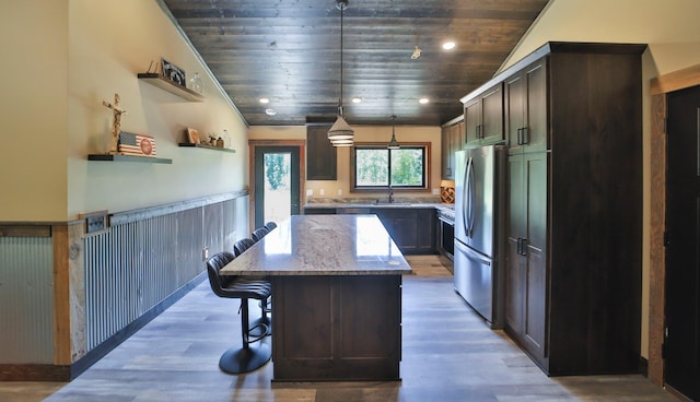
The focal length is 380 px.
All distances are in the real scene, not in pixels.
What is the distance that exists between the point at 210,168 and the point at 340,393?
3675mm

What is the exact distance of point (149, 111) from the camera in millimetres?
3590

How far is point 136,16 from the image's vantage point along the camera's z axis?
132 inches

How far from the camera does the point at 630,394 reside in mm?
2465

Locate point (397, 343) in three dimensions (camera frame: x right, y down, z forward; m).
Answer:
(0.32, 0.96, 2.58)

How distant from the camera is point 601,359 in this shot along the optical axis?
8.91 ft

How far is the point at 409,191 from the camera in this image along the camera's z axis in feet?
23.3

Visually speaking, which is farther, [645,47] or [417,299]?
[417,299]

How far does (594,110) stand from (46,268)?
3.93 metres

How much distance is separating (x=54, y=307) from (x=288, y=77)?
3.76 m

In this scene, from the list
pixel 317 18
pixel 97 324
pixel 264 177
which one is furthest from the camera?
pixel 264 177

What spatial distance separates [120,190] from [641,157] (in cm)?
395

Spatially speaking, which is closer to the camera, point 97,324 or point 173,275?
point 97,324

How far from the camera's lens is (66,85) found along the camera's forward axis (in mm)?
2551

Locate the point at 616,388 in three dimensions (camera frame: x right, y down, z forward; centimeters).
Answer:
(177, 125, 254)

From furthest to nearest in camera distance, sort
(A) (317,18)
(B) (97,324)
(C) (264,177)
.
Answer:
(C) (264,177)
(A) (317,18)
(B) (97,324)

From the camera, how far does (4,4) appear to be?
252 cm

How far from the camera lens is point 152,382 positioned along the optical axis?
8.54 ft

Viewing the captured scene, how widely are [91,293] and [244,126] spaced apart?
174 inches

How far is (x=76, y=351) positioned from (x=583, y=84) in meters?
4.00

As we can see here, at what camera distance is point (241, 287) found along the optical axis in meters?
2.80

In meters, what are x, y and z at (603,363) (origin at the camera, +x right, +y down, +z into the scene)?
(1.80, 1.15, 2.71)

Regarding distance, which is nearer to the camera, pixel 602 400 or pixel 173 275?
pixel 602 400
